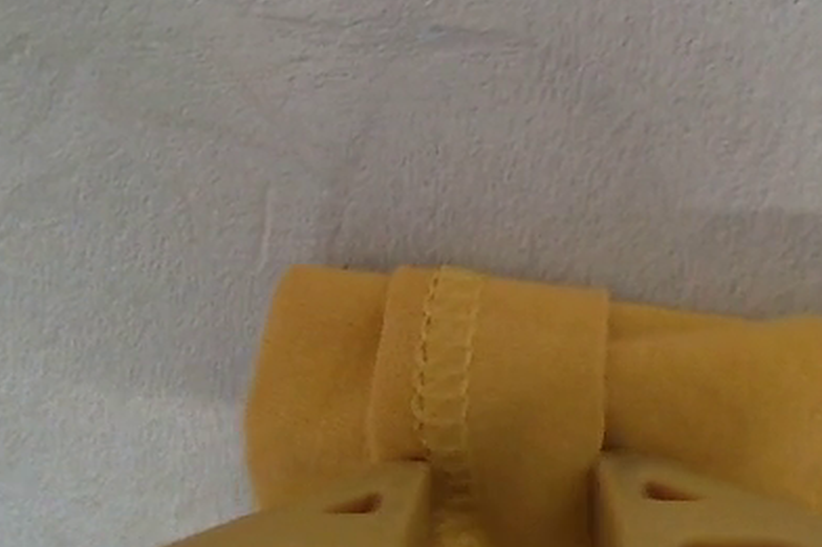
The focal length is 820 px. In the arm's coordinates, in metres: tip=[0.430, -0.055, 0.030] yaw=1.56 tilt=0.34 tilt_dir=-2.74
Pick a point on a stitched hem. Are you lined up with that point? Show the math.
Stitched hem: pixel (451, 365)
Going straight down, the gripper lands at: (506, 489)
Gap right in the picture ≈ -0.006 m
Gap up in the picture ≈ 0.015 m
Picture right, in the arm's axes = (cos(yaw), sin(yaw)) = (cos(1.56), sin(1.56)) = (0.011, 1.000)
Picture up, in the arm's axes = (-sin(yaw), cos(yaw)) = (-1.000, 0.011)
Move = gap right × picture right + gap up × picture up = -0.006 × (0.011, 1.000) + 0.015 × (-1.000, 0.011) = (-0.015, -0.006) m
Goal = tip + move = (0.430, -0.055) + (-0.015, -0.006) = (0.415, -0.061) m
Length of the move = √((-0.015)² + (-0.006)²) = 0.016 m
Lined up (within 0.02 m)? 0.016 < 0.02, so yes
